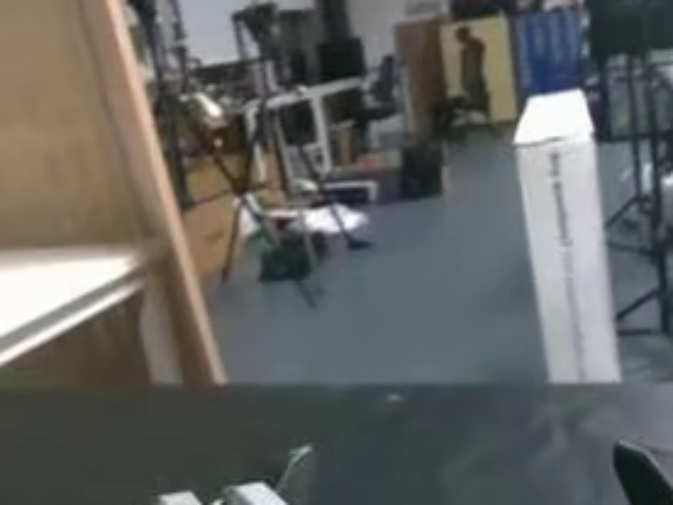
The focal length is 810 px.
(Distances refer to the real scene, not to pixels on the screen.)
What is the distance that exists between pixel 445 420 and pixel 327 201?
4268 mm

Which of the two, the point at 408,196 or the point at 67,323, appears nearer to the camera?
the point at 67,323

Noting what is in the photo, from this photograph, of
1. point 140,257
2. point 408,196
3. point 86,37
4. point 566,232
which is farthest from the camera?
point 408,196

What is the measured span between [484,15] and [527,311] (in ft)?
14.242

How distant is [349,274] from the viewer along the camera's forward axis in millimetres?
3952

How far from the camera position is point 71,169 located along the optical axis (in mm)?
1697

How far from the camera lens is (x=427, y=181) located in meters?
5.557

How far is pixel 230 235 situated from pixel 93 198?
2.997m

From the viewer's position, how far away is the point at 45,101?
168.3 cm

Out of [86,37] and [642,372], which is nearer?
[86,37]

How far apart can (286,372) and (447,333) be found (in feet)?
1.997

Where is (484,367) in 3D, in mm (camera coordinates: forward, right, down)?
(2617, 491, 379)

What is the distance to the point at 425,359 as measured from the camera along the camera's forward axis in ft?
9.074

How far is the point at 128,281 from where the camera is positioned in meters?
1.350

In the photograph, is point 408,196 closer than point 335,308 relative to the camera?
No

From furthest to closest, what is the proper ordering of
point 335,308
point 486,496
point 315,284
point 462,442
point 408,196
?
point 408,196 > point 315,284 > point 335,308 > point 462,442 > point 486,496

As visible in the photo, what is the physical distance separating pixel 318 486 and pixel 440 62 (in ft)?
21.219

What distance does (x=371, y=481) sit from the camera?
52.0cm

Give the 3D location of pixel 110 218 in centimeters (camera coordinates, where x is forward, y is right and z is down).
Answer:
(169.6, -45.2, -6.8)

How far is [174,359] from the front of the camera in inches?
58.12

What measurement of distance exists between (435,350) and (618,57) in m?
1.170

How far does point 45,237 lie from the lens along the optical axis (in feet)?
5.724

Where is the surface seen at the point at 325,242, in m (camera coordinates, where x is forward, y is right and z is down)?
(4.671, -0.051, -0.054)
